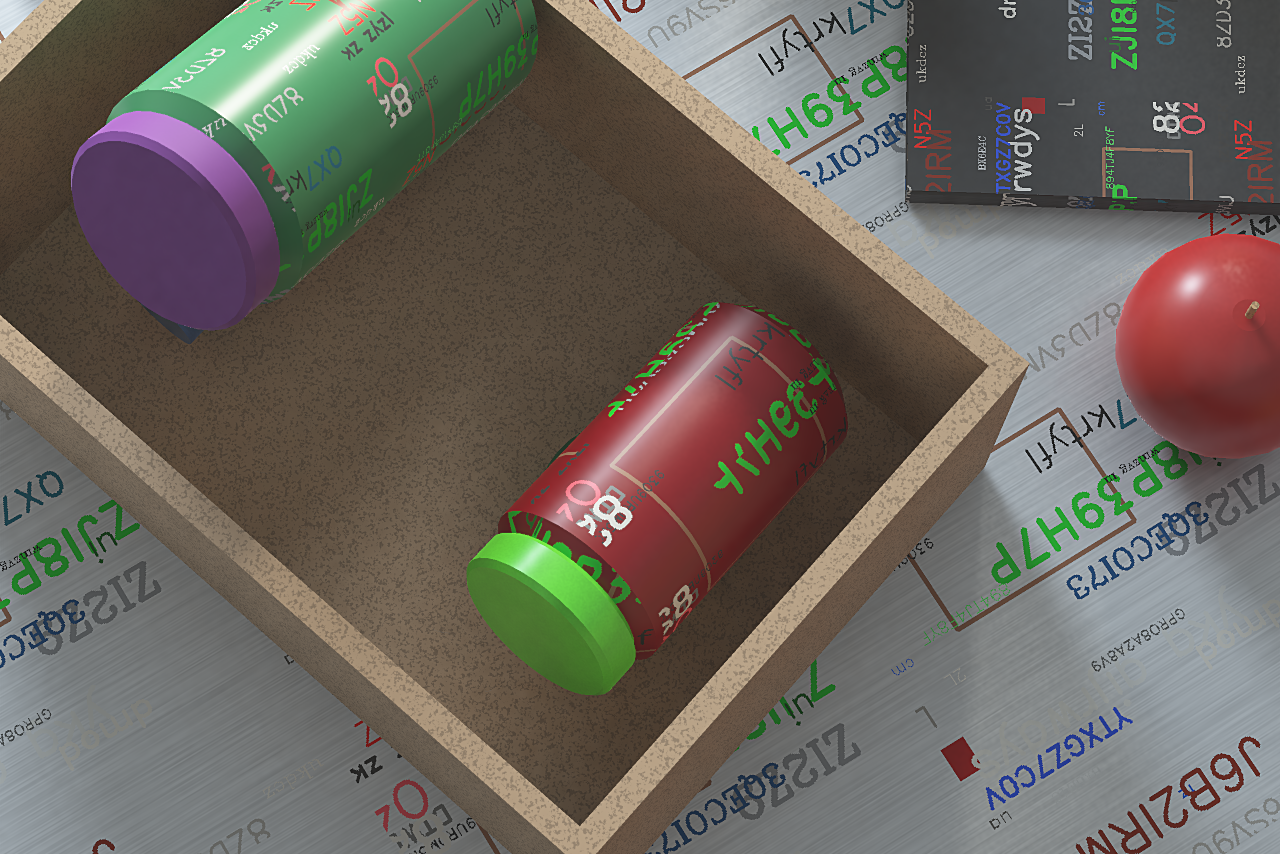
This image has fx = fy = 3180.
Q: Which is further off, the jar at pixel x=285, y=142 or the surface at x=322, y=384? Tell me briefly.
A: Looks like the surface at x=322, y=384.
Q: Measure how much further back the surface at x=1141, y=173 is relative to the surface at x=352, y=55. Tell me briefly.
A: Depth difference is 6.3 in.
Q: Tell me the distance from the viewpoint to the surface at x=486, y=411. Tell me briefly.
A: Roughly 41.7 in.
